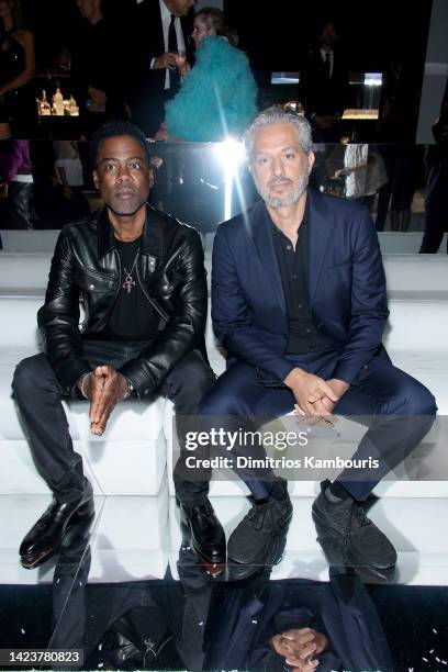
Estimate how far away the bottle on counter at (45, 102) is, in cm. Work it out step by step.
Edges: (44, 89), (44, 116)
True size ≈ 32.0 cm
Size in pixels = 116 − 89 = 27 px
Focal length ≈ 600 px
Depth = focal length × true size ÷ size in pixels = 600 × 32.0 ÷ 27 = 711.1 cm
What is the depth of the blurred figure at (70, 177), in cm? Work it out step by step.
Edges: (63, 140), (76, 219)
True size ≈ 38.3 cm
Size in pixels = √((76 − 63)² + (219 − 140)²) = 80 px
Depth = focal length × true size ÷ size in pixels = 600 × 38.3 ÷ 80 = 287.2 cm
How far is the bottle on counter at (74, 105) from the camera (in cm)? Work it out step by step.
Edges: (72, 95), (72, 116)
True size ≈ 25.0 cm
Size in pixels = 116 − 95 = 21 px
Depth = focal length × true size ÷ size in pixels = 600 × 25.0 ÷ 21 = 714.3 cm
